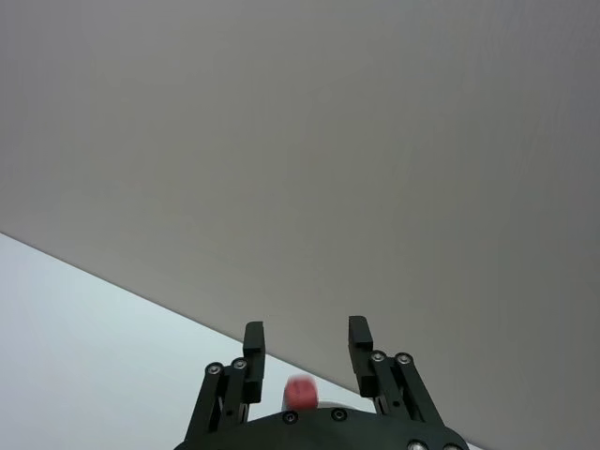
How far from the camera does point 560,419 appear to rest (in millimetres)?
291

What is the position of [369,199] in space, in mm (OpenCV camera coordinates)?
(59, -22, 304)

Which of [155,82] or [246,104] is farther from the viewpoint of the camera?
[155,82]

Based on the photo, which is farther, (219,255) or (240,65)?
(219,255)

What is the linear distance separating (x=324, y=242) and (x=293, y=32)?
17.6cm

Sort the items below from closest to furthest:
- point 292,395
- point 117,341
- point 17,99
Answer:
point 292,395
point 117,341
point 17,99

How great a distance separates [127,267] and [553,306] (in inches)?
18.31

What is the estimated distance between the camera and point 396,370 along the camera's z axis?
0.454 feet

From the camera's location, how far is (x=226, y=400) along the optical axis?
0.410 ft

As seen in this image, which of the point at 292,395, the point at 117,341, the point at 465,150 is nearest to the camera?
the point at 292,395

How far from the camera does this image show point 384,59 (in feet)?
0.871

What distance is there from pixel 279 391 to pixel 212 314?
13.0 cm

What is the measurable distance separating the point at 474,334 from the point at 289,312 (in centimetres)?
17.5

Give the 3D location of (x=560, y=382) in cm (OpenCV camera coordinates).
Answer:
(20.2, 12.1, 28.2)

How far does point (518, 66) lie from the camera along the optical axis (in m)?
0.231

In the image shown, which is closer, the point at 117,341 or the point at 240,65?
the point at 240,65

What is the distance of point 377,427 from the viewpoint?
0.326ft

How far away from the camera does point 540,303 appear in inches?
10.63

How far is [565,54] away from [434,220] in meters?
0.131

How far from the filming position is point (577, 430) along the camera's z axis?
0.945 ft

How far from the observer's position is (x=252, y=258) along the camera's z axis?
383 millimetres

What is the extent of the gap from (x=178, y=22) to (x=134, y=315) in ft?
1.053

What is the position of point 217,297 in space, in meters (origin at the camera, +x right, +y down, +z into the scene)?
(-0.093, 0.083, 0.424)
